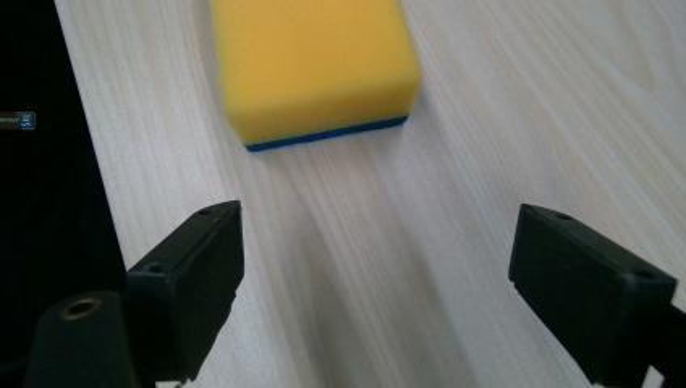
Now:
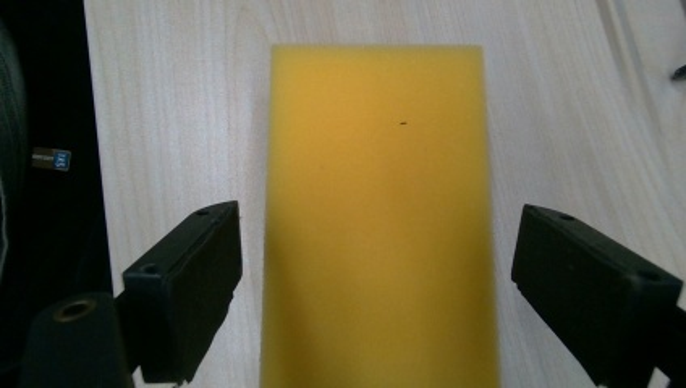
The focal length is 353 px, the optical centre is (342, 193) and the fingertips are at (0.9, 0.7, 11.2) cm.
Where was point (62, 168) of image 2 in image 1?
[28, 128]
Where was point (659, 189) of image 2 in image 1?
out of view
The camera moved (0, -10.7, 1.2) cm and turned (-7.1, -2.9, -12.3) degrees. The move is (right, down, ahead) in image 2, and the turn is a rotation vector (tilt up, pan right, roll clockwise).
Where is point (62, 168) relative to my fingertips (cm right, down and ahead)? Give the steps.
In image 1: (28, 128)
Lens distortion: small
With the camera's turn undone = (28, 128) rotated by (7.1, 2.9, 12.3) degrees = (72, 21)
Shift in y = 21 − 168 = -147 px
Pixels from centre = 21 − 193 = -172 px
Depth = (focal length × move down − pixels from centre × move ahead) ÷ shift = (353 × (-10.7) − (-172) × 1.2) ÷ (-147) = (-3777.1 − (-206.4)) ÷ (-147) = -3570.7 ÷ (-147) = 24.3 cm
Right of the camera ≈ -19.5 cm
Down from the camera ≈ -1.7 cm
Offset = (right, down, depth) − fingertips = (-19.5, -1.7, 24.3) − (0.9, 0.7, 11.2) = (-20.4, -2.4, 13.1) cm
Would the fingertips close on that exact spot? no
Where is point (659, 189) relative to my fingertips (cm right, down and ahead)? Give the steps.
In image 1: out of view, so can't triangulate
Depth ≈ 14.1 cm
Right of the camera ≈ 12.8 cm
Down from the camera ≈ -0.1 cm
Offset = (right, down, depth) − fingertips = (12.8, -0.1, 14.1) − (0.9, 0.7, 11.2) = (11.9, -0.8, 2.9) cm
Would the fingertips close on that exact spot? no
